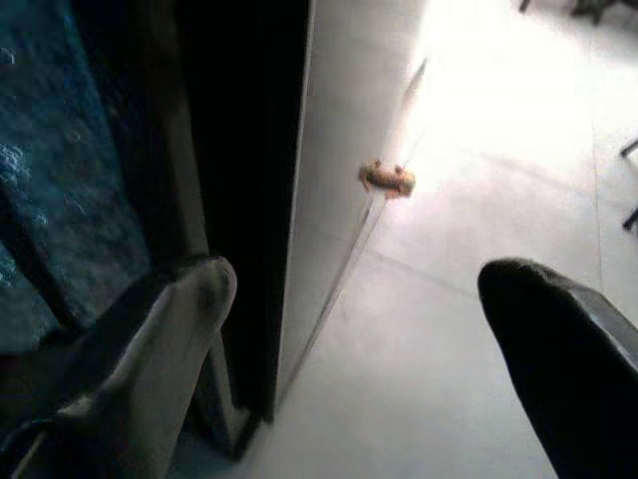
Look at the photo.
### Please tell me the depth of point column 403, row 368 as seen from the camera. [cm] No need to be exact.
approx. 79 cm

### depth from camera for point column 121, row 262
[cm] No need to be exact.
approx. 22 cm

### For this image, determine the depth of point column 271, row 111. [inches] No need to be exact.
approx. 7 in

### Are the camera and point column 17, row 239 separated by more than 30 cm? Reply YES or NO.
NO

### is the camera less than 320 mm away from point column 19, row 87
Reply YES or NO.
YES

